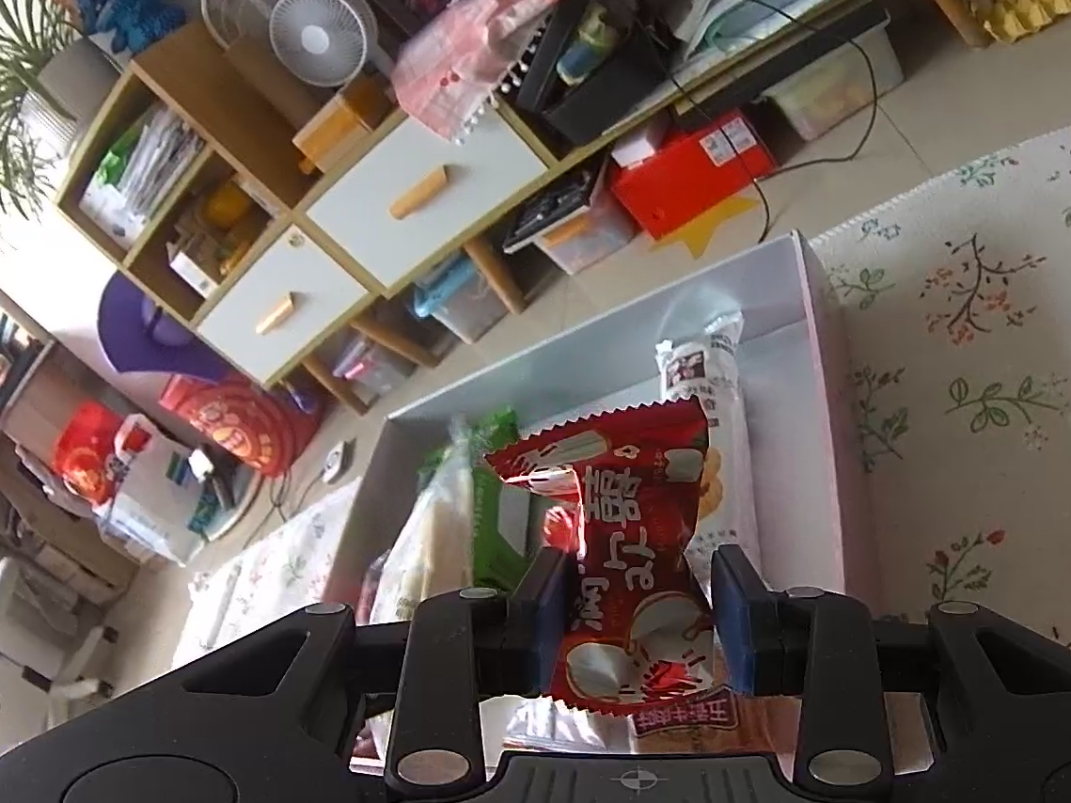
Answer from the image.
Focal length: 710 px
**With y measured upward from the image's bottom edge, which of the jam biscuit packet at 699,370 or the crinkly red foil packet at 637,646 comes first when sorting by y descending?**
The jam biscuit packet

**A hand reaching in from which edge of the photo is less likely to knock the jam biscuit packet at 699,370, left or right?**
Left

